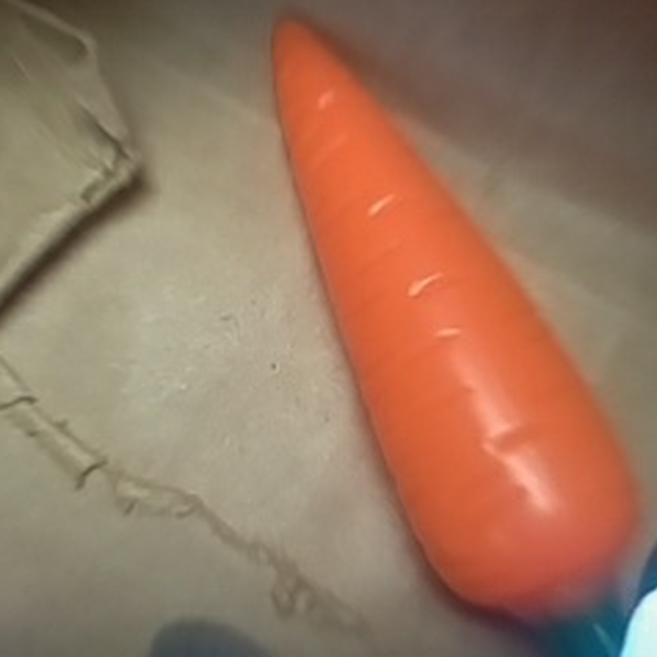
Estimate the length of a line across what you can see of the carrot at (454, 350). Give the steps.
Real size ≈ 9.6 cm
Opposite edges: (310, 26), (570, 611)
Size in the image = √((570 - 310)² + (611 - 26)²) = 640 px
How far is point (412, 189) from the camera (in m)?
0.13
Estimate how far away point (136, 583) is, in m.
0.14
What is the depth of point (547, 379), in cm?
12.0
